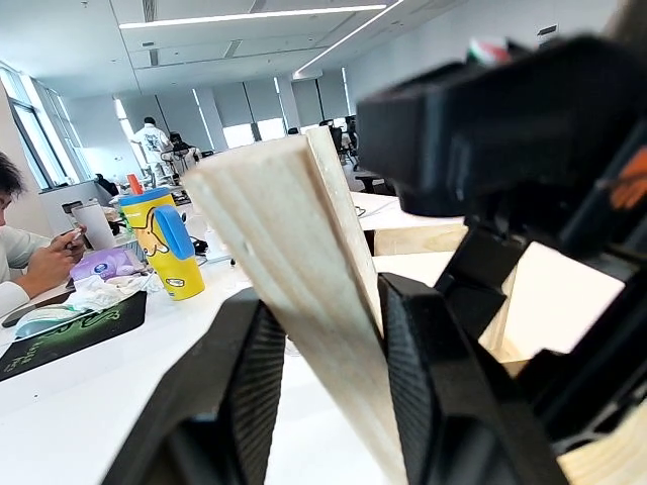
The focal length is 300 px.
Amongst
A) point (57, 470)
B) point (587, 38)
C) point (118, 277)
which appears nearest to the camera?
point (587, 38)

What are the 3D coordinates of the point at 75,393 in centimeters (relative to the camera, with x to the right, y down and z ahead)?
(-33.7, 17.0, 40.4)

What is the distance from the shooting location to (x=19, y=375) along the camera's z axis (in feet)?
1.556

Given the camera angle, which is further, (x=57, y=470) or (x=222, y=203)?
(x=57, y=470)

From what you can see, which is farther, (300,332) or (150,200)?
(150,200)

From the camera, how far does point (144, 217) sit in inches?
21.43

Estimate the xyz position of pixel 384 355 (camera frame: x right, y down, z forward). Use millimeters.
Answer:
(15, 25, 84)

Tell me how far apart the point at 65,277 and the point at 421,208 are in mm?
1115

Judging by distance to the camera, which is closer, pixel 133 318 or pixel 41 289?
pixel 133 318

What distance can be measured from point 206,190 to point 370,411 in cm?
7.9

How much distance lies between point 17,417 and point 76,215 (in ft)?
3.068

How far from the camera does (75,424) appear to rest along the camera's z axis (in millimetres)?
349

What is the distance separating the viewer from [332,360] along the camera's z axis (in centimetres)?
8.5

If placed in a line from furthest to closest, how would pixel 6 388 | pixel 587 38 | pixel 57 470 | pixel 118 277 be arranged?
pixel 118 277
pixel 6 388
pixel 57 470
pixel 587 38

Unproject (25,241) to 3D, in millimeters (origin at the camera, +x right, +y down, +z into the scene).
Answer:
(-1106, -85, 1105)

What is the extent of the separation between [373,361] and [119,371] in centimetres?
47.6

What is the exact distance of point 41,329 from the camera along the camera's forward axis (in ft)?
1.947

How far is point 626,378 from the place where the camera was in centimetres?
8.8

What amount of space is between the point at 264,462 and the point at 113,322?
64.0 cm

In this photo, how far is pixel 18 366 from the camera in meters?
0.501

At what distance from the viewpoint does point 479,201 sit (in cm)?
7.1

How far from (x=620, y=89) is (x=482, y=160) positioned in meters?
0.036

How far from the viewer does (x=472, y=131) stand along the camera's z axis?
0.218ft
